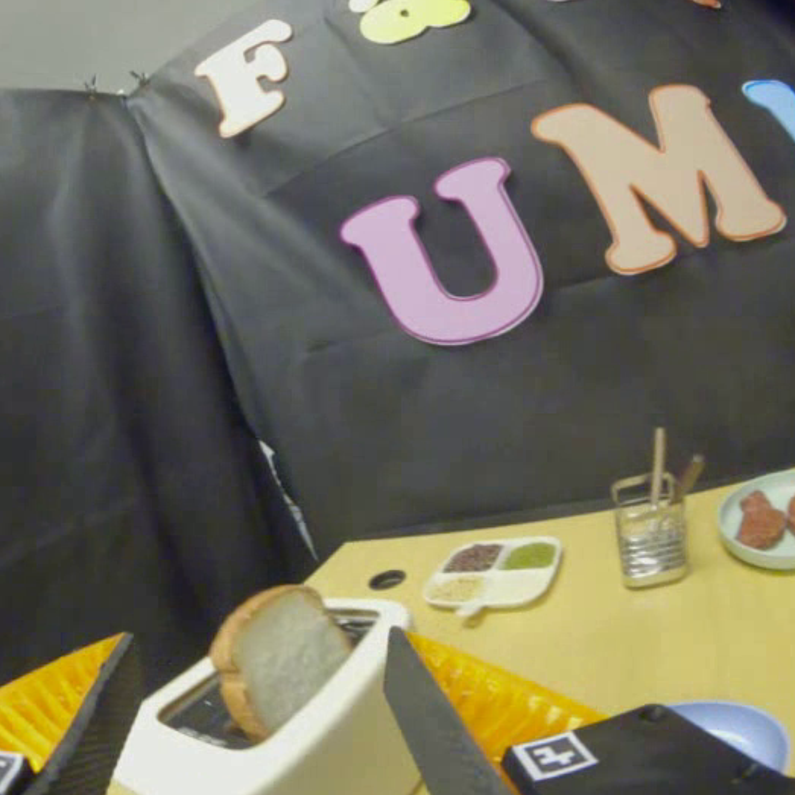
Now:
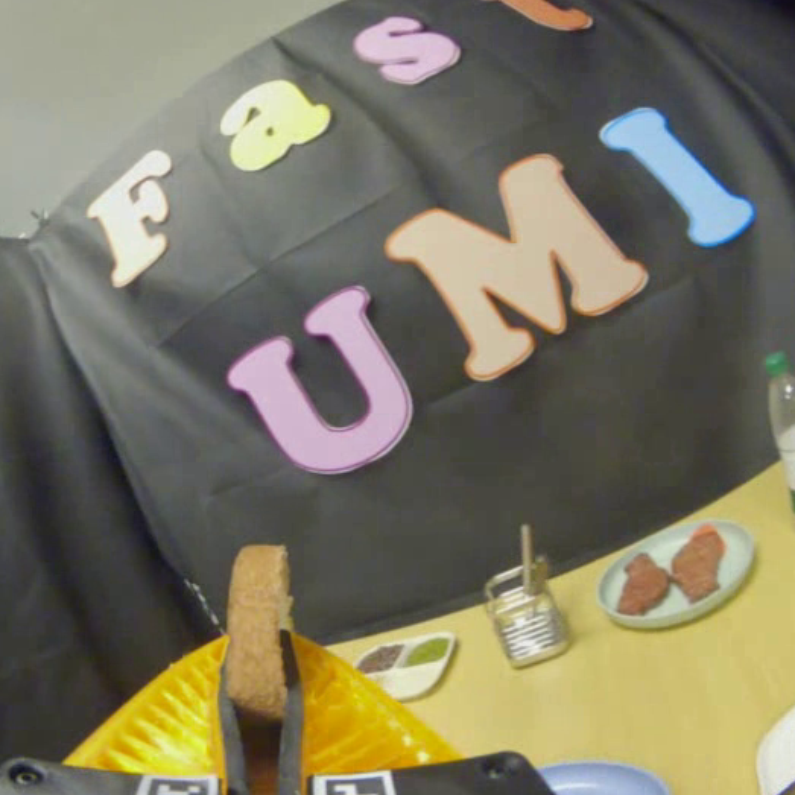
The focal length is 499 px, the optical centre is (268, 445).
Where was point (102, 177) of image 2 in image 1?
[211, 42]
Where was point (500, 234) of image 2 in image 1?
[649, 141]
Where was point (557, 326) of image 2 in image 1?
[700, 239]
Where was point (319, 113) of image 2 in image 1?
[458, 5]
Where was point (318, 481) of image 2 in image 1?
[428, 350]
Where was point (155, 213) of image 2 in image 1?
[273, 73]
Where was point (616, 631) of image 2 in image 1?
[733, 566]
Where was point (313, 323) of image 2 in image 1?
[445, 186]
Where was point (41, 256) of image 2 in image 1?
[140, 111]
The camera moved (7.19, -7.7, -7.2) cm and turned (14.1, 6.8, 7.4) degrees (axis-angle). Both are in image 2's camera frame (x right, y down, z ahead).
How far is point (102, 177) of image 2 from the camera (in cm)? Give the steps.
Match in image 1: (211, 42)
Lens distortion: too large to triangulate
Estimated depth ~ 111.4 cm
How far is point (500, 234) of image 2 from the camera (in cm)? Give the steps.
Match in image 1: (649, 141)
Lens distortion: too large to triangulate
Estimated depth ~ 70.1 cm
